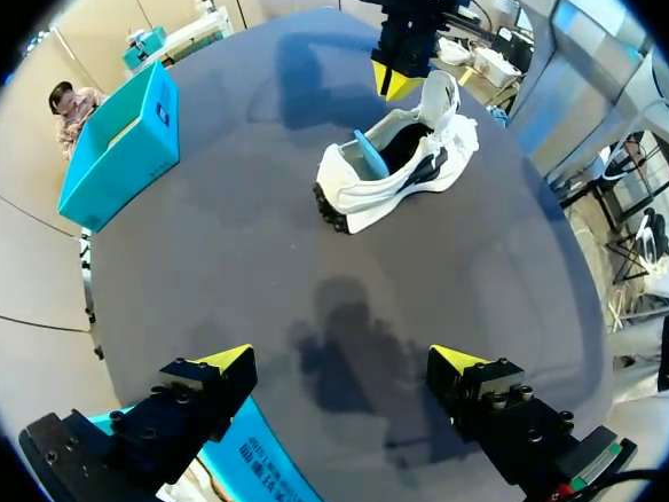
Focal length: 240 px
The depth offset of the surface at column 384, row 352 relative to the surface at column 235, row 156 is -10.1cm.
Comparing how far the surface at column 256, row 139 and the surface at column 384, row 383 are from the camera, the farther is the surface at column 256, row 139.
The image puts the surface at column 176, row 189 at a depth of 37.5cm.
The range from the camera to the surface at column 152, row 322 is 30.9cm.
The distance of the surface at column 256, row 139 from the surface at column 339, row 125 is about 15.2cm.
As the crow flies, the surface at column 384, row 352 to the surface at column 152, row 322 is 36.9cm.
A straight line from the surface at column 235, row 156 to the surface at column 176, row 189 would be 13.0cm long.
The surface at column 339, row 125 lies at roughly 38.7cm from the camera.
